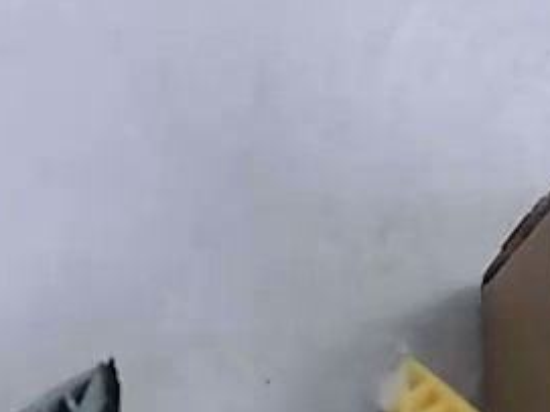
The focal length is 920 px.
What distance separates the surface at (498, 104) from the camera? 22.8cm.
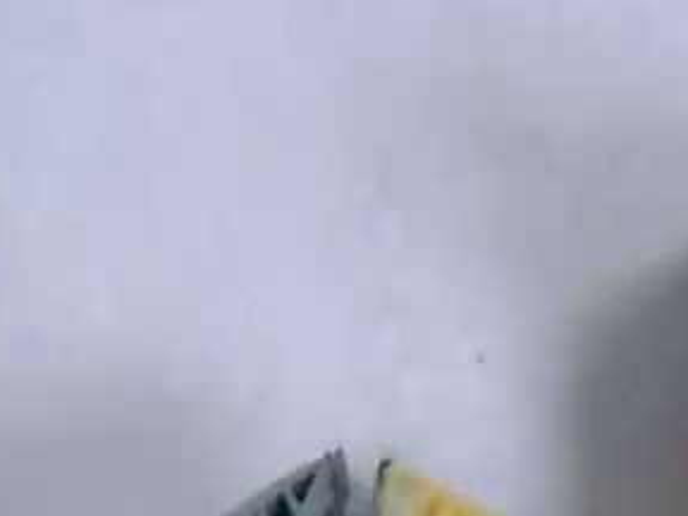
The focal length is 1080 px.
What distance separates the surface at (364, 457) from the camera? 18.4cm.
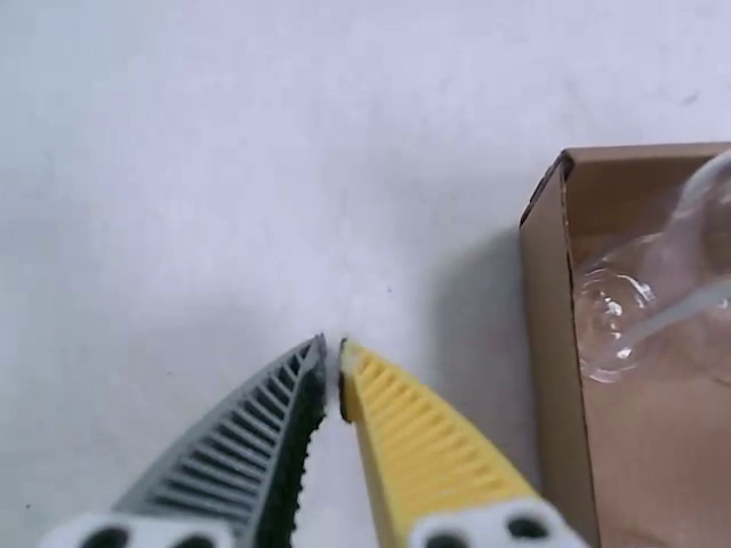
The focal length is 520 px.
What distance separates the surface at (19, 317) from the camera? 19.0cm.
